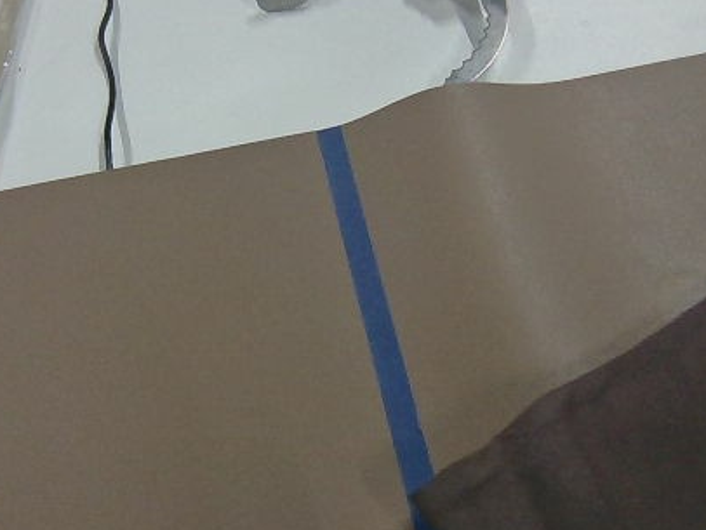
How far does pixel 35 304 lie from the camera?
29.6 cm

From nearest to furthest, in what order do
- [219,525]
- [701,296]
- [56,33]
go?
[219,525] → [701,296] → [56,33]

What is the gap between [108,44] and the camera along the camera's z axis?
0.507m

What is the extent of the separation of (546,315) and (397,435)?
68 millimetres

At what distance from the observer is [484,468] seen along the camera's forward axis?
10.16 inches

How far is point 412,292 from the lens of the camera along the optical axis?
11.48 inches

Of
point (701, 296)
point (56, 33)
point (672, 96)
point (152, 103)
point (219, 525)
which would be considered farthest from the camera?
point (56, 33)

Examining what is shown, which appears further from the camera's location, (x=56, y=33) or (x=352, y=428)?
(x=56, y=33)

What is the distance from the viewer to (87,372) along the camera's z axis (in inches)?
11.09

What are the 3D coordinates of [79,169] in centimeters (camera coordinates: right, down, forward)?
(-15.6, -5.4, 45.6)

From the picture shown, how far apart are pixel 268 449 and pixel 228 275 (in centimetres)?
6.8

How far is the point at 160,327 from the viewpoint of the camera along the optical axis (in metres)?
0.289

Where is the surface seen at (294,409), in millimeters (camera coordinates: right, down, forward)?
(-20, 48, 272)

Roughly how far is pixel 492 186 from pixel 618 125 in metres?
0.061

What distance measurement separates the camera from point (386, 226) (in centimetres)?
30.6

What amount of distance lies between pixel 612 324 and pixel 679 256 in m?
0.039

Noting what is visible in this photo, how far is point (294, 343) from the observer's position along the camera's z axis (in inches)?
11.18

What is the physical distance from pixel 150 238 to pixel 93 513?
0.103m

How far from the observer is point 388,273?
29.5 cm

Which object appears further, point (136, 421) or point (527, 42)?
point (527, 42)

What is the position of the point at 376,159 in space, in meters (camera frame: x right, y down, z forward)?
(0.009, -0.042, 0.321)

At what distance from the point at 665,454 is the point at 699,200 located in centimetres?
10.2
